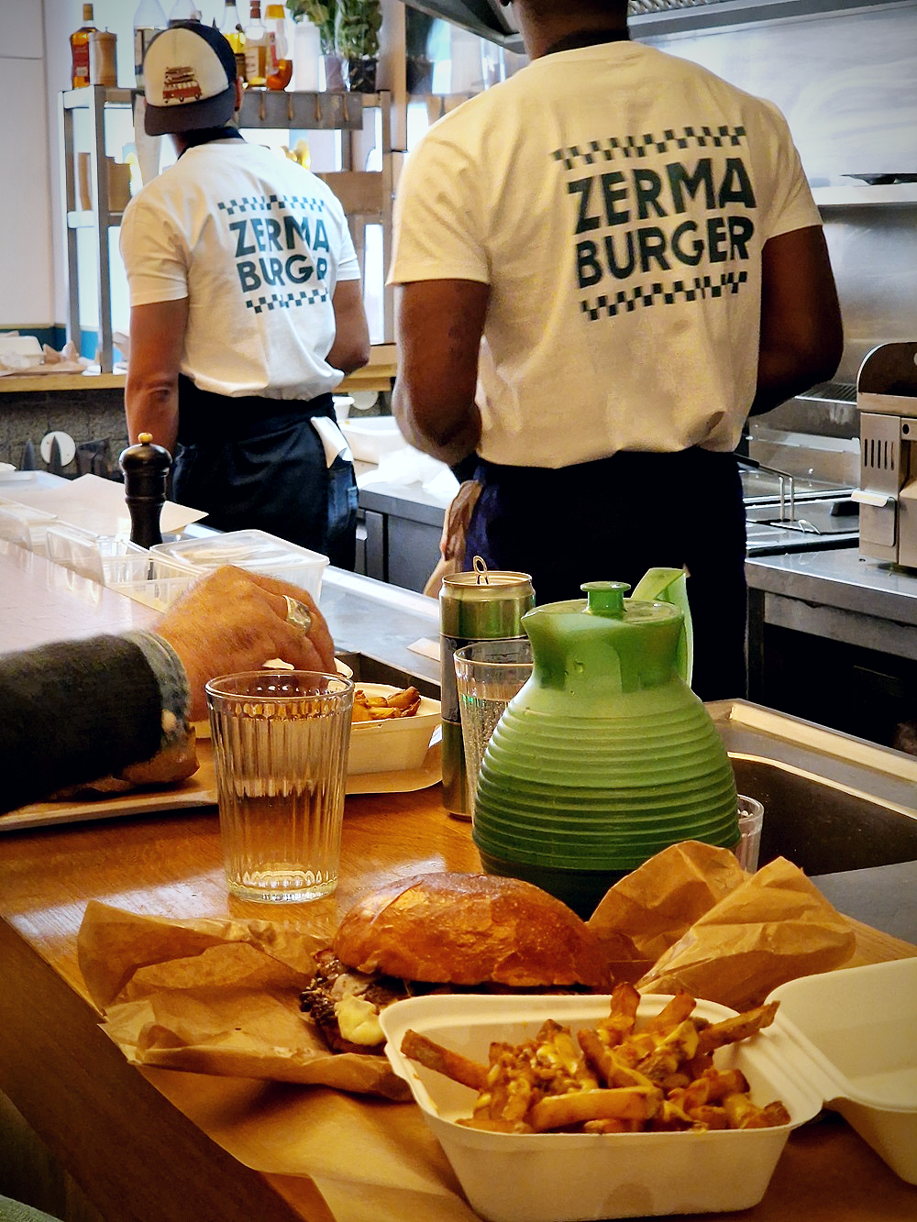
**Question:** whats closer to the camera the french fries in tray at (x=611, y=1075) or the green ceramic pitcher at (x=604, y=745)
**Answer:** The french fries in tray.

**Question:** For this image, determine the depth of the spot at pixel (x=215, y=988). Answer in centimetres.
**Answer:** 96.7 centimetres.

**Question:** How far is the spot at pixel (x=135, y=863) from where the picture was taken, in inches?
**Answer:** 47.7 inches.

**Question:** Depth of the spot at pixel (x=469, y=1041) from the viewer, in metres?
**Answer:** 0.900 metres.

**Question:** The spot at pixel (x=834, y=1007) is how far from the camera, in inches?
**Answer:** 36.4 inches.

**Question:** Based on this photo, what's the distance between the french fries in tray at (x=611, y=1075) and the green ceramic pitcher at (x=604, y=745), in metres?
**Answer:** 0.243 metres.

